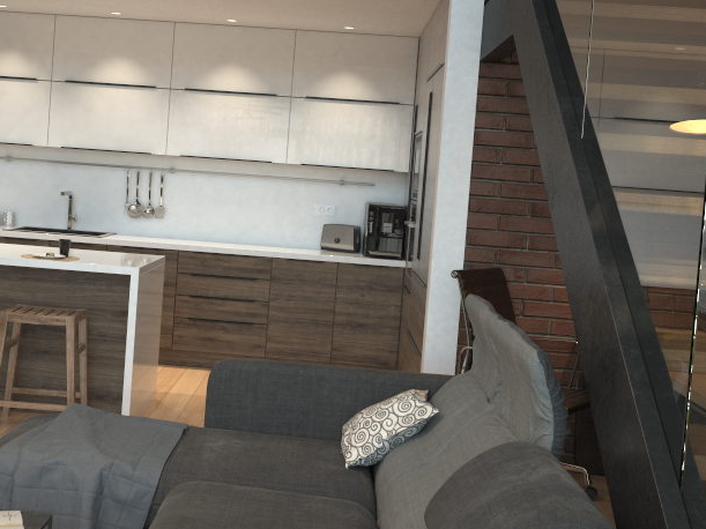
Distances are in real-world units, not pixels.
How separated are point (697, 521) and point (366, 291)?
16.7 ft

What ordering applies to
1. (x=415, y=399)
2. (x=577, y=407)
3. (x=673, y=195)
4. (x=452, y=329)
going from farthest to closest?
(x=452, y=329) > (x=577, y=407) > (x=415, y=399) > (x=673, y=195)

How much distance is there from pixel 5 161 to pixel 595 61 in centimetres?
561

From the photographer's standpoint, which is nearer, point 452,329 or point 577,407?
point 577,407

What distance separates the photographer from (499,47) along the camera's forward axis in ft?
15.0

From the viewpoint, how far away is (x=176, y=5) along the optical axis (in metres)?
6.36

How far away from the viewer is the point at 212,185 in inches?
296

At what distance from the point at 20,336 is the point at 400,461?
8.89 feet

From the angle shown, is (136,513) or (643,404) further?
(136,513)

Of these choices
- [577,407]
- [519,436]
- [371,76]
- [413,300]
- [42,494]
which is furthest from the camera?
[371,76]

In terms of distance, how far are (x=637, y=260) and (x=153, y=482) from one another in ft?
5.51

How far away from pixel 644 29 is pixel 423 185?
11.2ft

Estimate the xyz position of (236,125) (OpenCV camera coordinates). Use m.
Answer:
(-0.82, -0.98, 7.17)

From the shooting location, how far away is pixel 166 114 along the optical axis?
23.5 feet

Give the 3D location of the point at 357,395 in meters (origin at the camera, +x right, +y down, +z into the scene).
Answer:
(0.01, 0.49, 3.90)

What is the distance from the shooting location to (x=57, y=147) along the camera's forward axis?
7156 mm

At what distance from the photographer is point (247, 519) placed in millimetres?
2871

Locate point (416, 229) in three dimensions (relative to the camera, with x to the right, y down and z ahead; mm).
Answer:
(382, -215, 6255)

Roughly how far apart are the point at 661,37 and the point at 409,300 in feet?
13.6

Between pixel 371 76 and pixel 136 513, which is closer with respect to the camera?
pixel 136 513

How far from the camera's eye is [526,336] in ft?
9.21

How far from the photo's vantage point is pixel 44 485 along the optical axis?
322 cm

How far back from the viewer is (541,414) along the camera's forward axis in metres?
2.63
